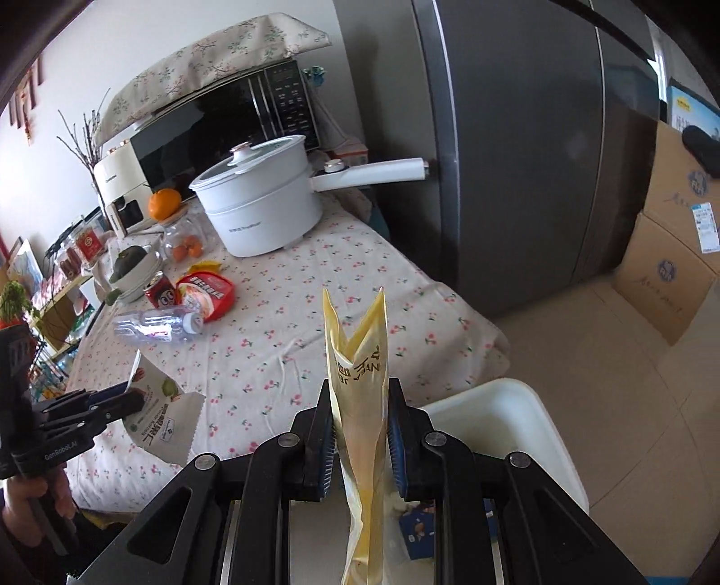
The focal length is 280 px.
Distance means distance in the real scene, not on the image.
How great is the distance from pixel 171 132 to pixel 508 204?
74.7 cm

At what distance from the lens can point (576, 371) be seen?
51.8 cm

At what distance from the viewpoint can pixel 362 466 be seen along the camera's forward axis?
88 mm

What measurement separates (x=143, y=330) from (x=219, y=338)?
0.15 metres

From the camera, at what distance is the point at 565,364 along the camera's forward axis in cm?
54.0

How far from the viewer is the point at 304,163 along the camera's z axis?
0.43m

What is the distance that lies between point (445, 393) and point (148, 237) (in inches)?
32.65

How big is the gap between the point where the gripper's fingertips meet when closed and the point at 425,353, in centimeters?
16.6

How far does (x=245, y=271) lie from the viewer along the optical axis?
1.550 ft

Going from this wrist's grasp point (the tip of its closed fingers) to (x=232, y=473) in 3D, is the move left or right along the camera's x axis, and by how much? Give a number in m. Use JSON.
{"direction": "left", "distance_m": 0.037}

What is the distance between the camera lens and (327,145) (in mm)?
641

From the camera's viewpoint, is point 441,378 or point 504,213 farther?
point 504,213

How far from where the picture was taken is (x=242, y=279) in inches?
17.92

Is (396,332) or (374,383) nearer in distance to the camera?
(374,383)

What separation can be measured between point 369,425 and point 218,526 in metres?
0.06

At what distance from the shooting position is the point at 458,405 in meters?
0.29

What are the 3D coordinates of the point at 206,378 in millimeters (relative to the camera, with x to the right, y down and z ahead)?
(-205, 81, 319)

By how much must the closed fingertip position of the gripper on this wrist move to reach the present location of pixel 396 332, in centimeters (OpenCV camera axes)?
(3.7, -1.9, 17.7)

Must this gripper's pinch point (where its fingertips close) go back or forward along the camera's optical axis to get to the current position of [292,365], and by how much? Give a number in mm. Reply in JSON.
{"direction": "forward", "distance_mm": 176}

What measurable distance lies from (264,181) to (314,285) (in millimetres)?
191

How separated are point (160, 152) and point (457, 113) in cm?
64.6

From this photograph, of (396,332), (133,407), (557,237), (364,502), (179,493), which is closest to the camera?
(179,493)

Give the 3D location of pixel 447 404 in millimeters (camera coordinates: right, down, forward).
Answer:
(96, 99, 292)

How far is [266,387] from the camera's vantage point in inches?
11.52

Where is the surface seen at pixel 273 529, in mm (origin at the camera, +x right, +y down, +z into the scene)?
(-18, 44, 42)

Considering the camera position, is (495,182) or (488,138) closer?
(488,138)

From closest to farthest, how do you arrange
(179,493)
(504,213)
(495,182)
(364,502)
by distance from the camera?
(179,493)
(364,502)
(495,182)
(504,213)
